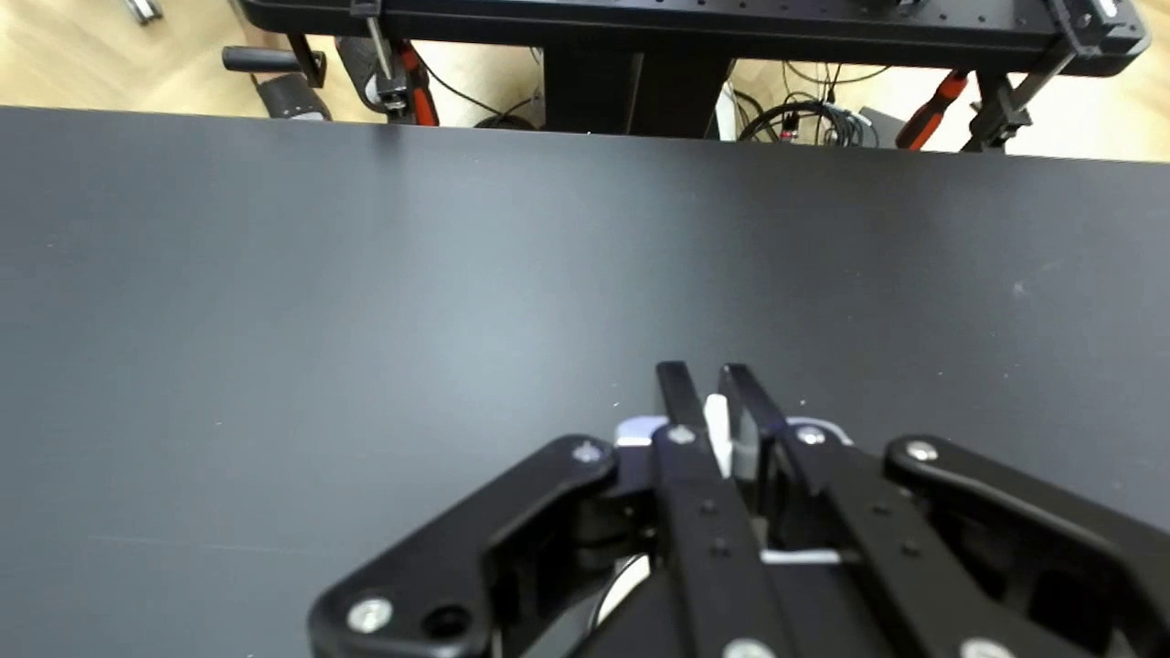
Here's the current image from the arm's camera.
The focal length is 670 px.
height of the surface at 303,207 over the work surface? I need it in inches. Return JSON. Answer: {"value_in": 0}
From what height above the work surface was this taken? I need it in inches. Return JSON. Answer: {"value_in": 16}
